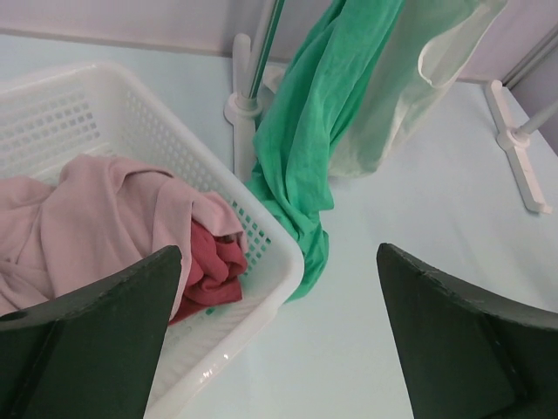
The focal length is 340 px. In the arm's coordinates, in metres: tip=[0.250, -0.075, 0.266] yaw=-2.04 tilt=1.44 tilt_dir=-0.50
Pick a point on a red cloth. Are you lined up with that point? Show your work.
Red cloth: pixel (218, 257)
Going straight down, the gripper lands at: (230, 333)
Gap right in the picture ≈ -0.014 m
Gap up in the picture ≈ 0.080 m
Picture right, in the arm's axes = (cos(yaw), sin(yaw)) = (cos(-2.04), sin(-2.04)) = (-0.452, -0.892)
Picture up, in the arm's axes = (-sin(yaw), cos(yaw)) = (0.892, -0.452)
Move = gap right · picture right + gap up · picture up = -0.014 · (-0.452, -0.892) + 0.080 · (0.892, -0.452) = (0.078, -0.024) m
Target = tip + move = (0.250, -0.075) + (0.078, -0.024) = (0.328, -0.099) m
Distance to move = √(0.078² + (-0.024)²) = 0.082 m
Lined up (within 0.02 m)? 0.082 ≥ 0.02, so no
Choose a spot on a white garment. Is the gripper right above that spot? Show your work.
White garment: pixel (437, 34)
Going straight down, the gripper lands at: (230, 333)
Gap right in the picture ≈ 0.180 m
Gap up in the picture ≈ 0.289 m
Picture right, in the arm's axes = (cos(yaw), sin(yaw)) = (cos(-2.04), sin(-2.04)) = (-0.452, -0.892)
Picture up, in the arm's axes = (-sin(yaw), cos(yaw)) = (0.892, -0.452)
Move = gap right · picture right + gap up · picture up = 0.180 · (-0.452, -0.892) + 0.289 · (0.892, -0.452) = (0.176, -0.291) m
Target = tip + move = (0.250, -0.075) + (0.176, -0.291) = (0.426, -0.366) m
Distance to move = √(0.176² + (-0.291)²) = 0.340 m
Lined up (within 0.02 m)? 0.340 ≥ 0.02, so no
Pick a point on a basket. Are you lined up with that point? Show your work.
Basket: pixel (63, 113)
Going straight down, the gripper lands at: (230, 333)
Gap right in the picture ≈ -0.207 m
Gap up in the picture ≈ 0.238 m
Picture right, in the arm's axes = (cos(yaw), sin(yaw)) = (cos(-2.04), sin(-2.04)) = (-0.452, -0.892)
Picture up, in the arm's axes = (-sin(yaw), cos(yaw)) = (0.892, -0.452)
Move = gap right · picture right + gap up · picture up = -0.207 · (-0.452, -0.892) + 0.238 · (0.892, -0.452) = (0.306, 0.077) m
Target = tip + move = (0.250, -0.075) + (0.306, 0.077) = (0.556, 0.002) m
Distance to move = √(0.306² + 0.077²) = 0.316 m
Lined up (within 0.02 m)? 0.316 ≥ 0.02, so no
